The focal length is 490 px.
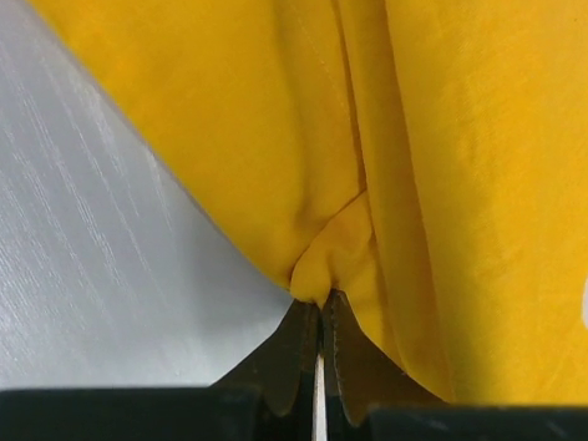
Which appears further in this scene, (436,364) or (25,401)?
(436,364)

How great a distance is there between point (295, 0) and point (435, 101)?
42mm

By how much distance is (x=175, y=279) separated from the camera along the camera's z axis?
5.11 inches

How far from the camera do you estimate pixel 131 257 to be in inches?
4.86

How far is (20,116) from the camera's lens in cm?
10.4

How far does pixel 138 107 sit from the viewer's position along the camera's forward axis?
0.364 feet

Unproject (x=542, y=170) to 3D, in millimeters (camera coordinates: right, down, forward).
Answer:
(72, -15, 137)

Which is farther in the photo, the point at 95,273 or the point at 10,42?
the point at 95,273

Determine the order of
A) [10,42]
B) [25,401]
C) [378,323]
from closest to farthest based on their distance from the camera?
[25,401] → [10,42] → [378,323]

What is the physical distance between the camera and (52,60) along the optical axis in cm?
10.2

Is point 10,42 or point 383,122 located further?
point 383,122

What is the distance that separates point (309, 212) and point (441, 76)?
4.8 cm

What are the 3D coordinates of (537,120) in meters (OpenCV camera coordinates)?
(0.068, -0.028, 0.133)

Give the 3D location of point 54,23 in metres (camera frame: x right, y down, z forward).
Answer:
(-0.047, -0.039, 0.099)

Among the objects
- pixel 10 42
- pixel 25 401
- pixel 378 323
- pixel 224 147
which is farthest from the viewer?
pixel 378 323

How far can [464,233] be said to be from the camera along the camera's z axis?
0.130 meters

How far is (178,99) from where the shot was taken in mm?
114

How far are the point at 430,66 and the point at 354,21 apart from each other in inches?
0.85

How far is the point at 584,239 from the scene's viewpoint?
158mm

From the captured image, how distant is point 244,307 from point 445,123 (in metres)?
0.075

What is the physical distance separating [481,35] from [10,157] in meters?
0.112

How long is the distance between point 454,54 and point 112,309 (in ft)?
0.352

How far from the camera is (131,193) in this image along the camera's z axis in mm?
118
